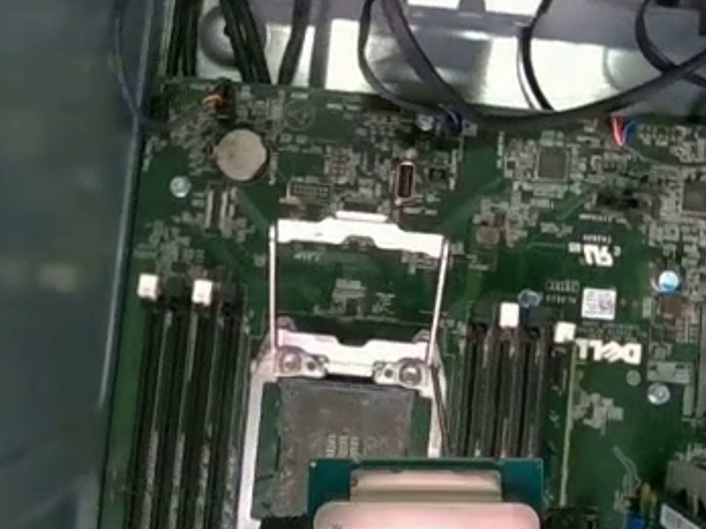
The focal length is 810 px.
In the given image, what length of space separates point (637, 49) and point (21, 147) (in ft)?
0.801

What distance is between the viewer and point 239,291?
0.315 metres

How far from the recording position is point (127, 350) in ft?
1.047

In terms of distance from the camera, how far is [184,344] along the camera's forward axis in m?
0.317

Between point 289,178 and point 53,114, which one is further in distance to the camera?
point 289,178

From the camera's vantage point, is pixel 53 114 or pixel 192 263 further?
pixel 192 263

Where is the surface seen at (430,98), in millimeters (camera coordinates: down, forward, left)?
(-67, 323, -31)

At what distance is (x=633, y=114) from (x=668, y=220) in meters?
0.046

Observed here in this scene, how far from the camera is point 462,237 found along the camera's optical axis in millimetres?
318

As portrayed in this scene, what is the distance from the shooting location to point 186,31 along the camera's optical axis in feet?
1.109

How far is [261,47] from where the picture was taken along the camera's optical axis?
1.097 feet

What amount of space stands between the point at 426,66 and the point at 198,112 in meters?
0.097

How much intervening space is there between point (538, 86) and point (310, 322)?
13.1cm

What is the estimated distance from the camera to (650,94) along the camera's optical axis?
0.303 m

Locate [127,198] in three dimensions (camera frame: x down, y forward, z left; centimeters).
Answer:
(-2.6, 31.6, 8.7)

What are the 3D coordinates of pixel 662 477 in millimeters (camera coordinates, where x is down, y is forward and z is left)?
(82, 313, -120)

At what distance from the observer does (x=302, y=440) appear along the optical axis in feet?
1.032

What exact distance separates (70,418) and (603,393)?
0.197 metres

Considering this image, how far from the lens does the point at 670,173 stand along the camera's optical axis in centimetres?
31.6

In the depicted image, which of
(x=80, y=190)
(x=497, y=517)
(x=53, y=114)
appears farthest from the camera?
(x=80, y=190)

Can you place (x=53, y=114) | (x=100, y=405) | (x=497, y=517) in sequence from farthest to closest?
(x=100, y=405)
(x=53, y=114)
(x=497, y=517)

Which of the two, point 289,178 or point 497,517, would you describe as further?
point 289,178

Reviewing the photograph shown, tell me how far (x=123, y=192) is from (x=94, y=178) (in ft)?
0.104
